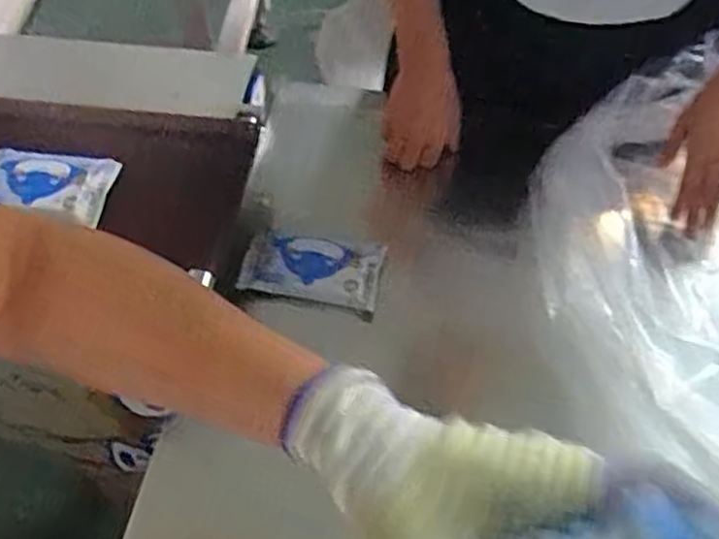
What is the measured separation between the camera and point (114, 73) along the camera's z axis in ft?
2.722

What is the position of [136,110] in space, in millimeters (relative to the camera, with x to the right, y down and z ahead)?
(-239, -171, 807)

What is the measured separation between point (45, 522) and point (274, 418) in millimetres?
755

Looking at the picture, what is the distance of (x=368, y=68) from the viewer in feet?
3.877

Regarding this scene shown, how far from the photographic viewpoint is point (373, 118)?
924mm

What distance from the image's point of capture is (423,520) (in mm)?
284

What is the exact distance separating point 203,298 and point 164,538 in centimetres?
58.6

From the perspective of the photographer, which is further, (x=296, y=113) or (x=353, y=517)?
(x=296, y=113)

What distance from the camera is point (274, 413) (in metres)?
0.333

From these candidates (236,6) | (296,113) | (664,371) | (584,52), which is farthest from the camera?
(236,6)

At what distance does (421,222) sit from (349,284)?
1.386 ft

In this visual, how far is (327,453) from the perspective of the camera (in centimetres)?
30.4

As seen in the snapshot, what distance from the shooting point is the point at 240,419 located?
348 millimetres

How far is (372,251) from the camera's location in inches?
31.27

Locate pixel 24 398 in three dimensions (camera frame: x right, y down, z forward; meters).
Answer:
(-0.324, 0.125, 0.721)

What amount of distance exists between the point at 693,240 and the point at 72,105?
0.670 metres

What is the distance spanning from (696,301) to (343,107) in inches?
17.35

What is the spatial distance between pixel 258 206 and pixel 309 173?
151 mm

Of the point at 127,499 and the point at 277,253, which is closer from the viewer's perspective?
the point at 277,253

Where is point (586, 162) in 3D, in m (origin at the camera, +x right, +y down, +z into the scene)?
(0.220, -0.104, 0.760)

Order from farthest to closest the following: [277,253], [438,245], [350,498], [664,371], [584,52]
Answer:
1. [438,245]
2. [584,52]
3. [277,253]
4. [664,371]
5. [350,498]

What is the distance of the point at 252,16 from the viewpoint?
72.18 inches

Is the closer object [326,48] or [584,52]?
[584,52]
